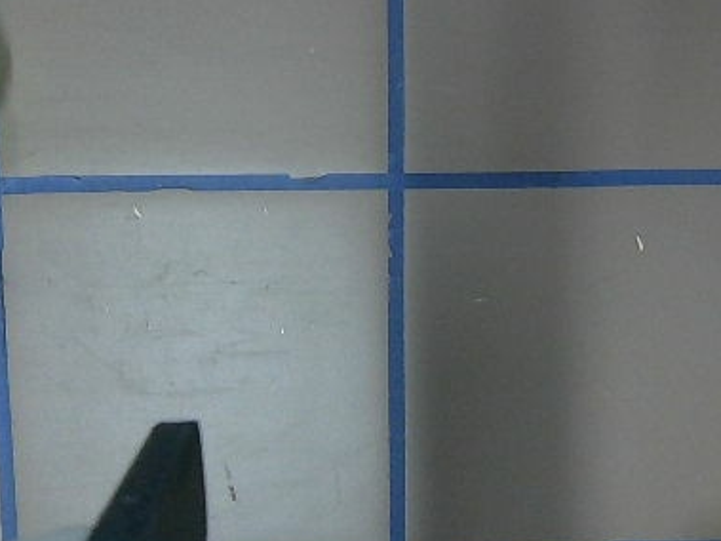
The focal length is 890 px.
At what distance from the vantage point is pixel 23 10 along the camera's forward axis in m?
0.514

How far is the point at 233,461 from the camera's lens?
1.826 feet

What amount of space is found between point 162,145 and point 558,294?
9.95 inches

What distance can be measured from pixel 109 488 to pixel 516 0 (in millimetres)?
383

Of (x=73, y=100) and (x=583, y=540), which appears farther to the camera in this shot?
(x=583, y=540)

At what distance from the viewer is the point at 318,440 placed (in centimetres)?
55.4

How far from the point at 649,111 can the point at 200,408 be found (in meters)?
0.325

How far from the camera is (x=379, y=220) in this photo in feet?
1.746

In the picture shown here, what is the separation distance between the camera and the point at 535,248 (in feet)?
1.752

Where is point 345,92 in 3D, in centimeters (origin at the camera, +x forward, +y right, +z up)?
(52.0, -0.9, 10.5)

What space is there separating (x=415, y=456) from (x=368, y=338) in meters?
0.080

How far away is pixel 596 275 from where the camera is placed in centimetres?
53.7

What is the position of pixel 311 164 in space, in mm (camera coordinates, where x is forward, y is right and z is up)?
(527, -29, 63)

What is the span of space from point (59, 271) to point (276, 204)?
0.135 meters

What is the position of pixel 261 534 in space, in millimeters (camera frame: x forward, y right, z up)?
(564, -61, -163)

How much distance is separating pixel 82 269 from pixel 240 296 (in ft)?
0.310

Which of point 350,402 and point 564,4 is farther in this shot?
point 350,402

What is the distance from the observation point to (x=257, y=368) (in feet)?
1.795

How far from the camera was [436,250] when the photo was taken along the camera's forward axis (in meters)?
0.535

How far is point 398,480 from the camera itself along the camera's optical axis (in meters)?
0.558

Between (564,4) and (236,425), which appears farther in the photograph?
(236,425)
